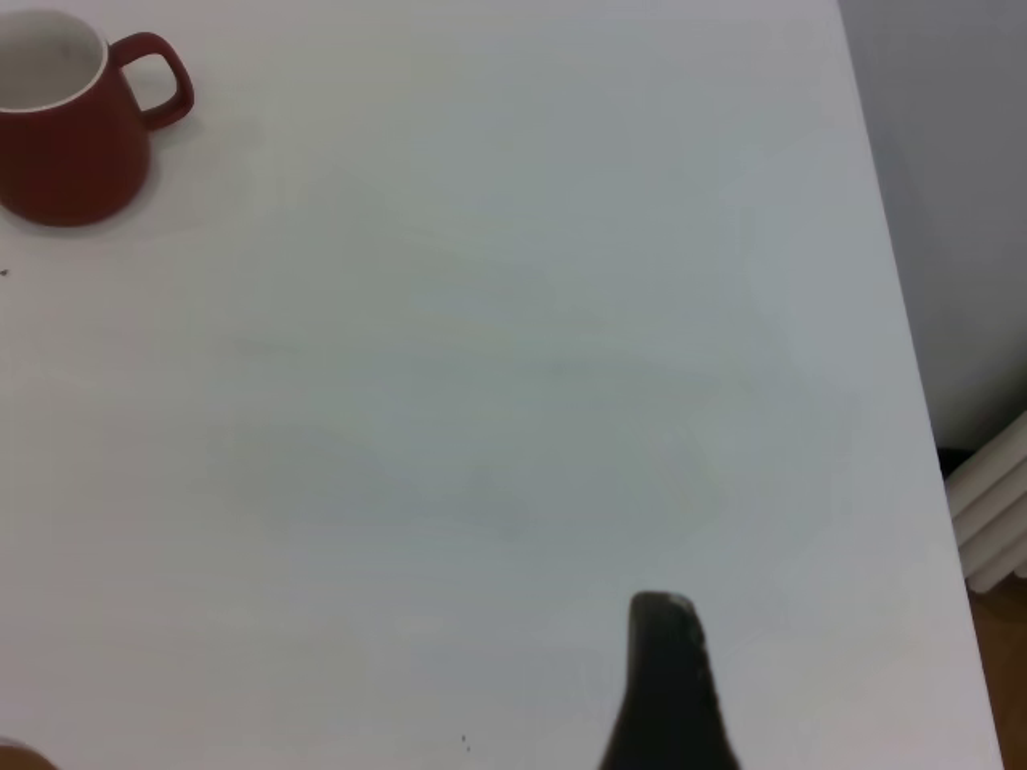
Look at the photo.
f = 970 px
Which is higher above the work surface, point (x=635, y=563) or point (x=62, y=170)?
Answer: Point (x=62, y=170).
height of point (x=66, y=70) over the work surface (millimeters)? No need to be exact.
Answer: 74 mm.
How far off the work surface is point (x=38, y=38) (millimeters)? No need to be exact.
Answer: 89 mm.
